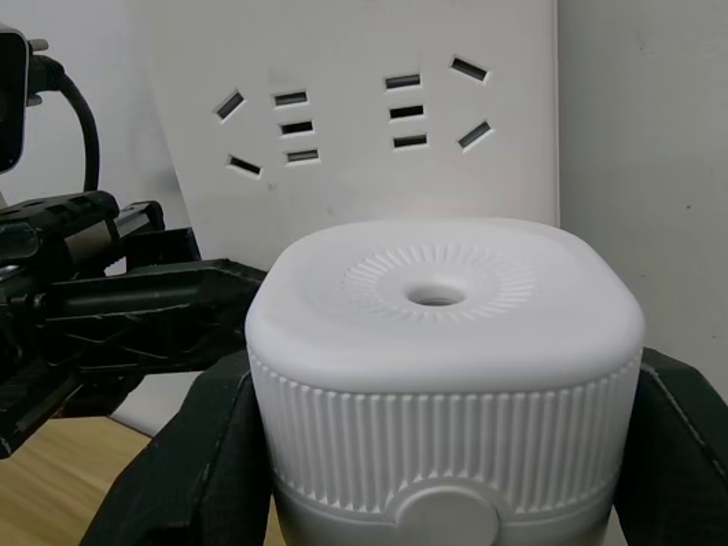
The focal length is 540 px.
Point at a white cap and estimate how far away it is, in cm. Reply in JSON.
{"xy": [447, 363], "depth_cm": 6.3}
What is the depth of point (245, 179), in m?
0.117
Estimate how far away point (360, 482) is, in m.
0.068
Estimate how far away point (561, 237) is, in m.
0.097
